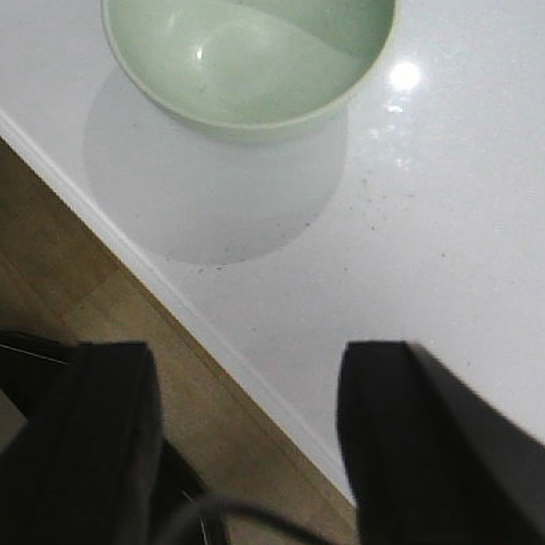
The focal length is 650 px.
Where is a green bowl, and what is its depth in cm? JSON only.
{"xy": [247, 17], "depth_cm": 36.1}
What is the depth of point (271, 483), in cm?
110.8
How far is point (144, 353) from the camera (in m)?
0.104
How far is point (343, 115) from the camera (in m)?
0.344
